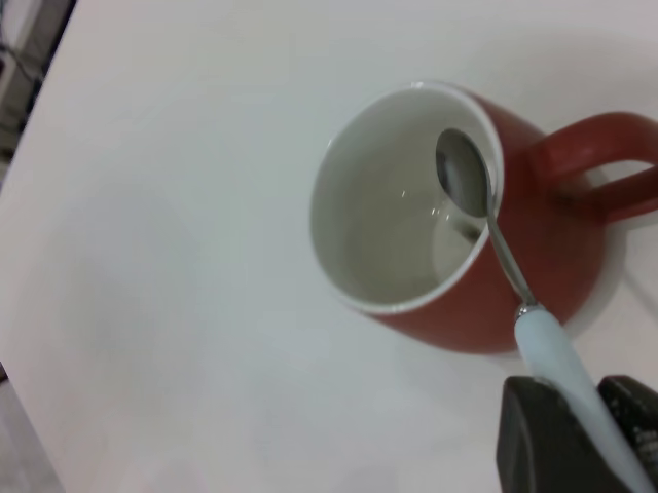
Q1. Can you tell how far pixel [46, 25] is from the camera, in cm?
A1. 100.3 cm

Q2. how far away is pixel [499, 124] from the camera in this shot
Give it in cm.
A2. 18.6 cm

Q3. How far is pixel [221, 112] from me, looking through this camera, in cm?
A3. 43.7 cm

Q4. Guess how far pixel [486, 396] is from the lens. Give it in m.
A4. 0.259 m

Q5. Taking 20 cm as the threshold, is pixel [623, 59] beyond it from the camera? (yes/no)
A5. yes

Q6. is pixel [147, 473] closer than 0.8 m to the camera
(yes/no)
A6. yes

